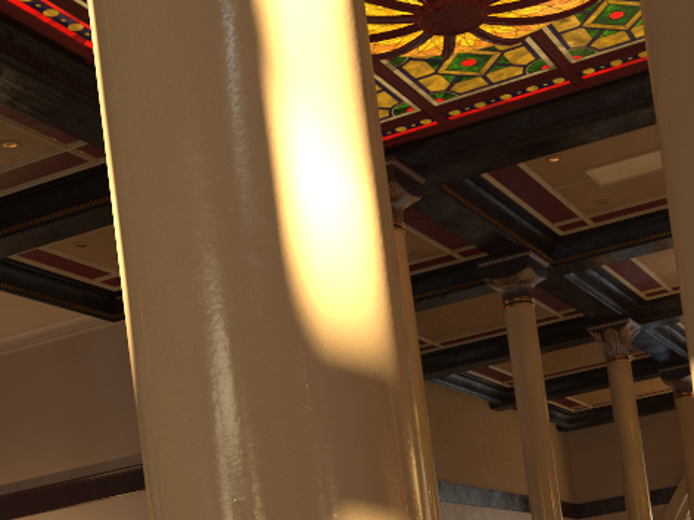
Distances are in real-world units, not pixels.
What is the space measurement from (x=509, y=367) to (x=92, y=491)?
826cm

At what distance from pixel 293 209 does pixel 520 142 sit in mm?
10559

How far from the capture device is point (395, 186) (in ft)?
39.2

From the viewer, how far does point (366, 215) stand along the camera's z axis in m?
1.65

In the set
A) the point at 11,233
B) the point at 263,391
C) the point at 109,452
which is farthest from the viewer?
the point at 109,452

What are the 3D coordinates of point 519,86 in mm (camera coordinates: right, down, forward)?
(1436, -1437, 11454)

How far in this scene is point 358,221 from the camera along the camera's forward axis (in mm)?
1634

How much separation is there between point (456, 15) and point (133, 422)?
28.9ft

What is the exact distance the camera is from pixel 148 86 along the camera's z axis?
65.4 inches

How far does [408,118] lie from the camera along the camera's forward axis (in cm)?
1189

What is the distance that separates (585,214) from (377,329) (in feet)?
44.6

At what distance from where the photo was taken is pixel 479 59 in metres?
11.0

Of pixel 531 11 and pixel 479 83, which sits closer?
pixel 531 11

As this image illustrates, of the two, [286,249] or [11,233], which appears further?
[11,233]

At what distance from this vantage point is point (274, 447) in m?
1.50

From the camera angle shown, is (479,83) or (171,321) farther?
(479,83)

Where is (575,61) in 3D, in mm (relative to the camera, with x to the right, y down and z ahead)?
(1864, -1614, 11193)

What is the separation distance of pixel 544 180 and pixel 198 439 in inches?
491

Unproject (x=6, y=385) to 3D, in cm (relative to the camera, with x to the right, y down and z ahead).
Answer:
(-436, 165, 1735)

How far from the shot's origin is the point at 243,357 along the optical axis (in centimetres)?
153

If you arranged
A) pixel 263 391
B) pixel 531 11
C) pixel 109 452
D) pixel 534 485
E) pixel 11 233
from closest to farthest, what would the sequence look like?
1. pixel 263 391
2. pixel 531 11
3. pixel 11 233
4. pixel 534 485
5. pixel 109 452

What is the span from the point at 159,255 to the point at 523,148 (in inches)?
419

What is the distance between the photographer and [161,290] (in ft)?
5.24
